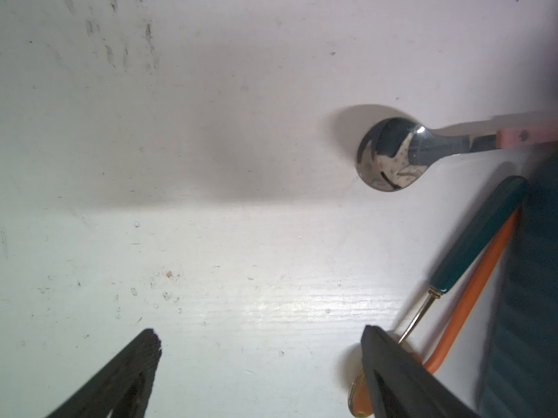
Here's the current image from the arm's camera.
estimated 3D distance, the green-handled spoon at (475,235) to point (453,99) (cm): 8.3
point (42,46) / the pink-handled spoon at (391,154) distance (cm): 20.6
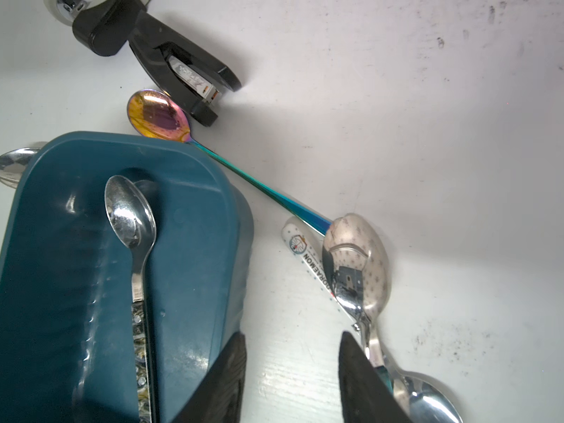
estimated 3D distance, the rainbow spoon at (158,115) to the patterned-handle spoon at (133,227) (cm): 9.1
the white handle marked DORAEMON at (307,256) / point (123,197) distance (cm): 15.4
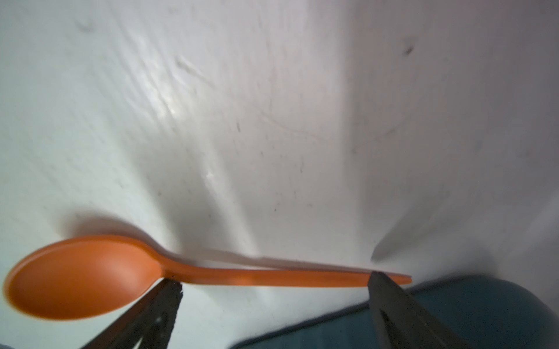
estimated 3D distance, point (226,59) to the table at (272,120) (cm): 1.9
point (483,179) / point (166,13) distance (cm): 11.6
